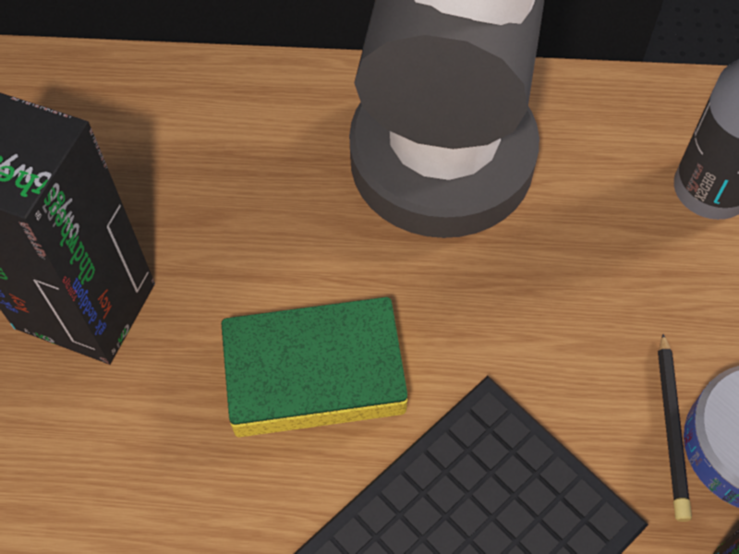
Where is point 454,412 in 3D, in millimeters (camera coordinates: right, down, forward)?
(53, 83, 628)

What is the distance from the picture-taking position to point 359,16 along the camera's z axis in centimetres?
125.5

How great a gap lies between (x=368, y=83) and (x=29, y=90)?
31.5 cm

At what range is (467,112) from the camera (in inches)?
23.29

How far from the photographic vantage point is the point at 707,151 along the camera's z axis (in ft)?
2.169

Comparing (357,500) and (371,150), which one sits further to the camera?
(371,150)

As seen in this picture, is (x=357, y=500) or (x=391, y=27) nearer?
(x=391, y=27)

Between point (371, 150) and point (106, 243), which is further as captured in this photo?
point (371, 150)

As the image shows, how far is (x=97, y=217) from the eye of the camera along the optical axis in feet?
1.885

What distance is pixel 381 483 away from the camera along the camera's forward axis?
0.608 meters

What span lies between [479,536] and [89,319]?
0.263 m

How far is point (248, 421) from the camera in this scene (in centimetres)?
61.4

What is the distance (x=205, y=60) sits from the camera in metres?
0.781

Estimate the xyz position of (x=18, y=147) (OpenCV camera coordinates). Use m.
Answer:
(-0.179, -0.066, 0.521)

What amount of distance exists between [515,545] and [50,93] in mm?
471

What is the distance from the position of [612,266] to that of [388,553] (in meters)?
0.250

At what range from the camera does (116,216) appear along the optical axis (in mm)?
598
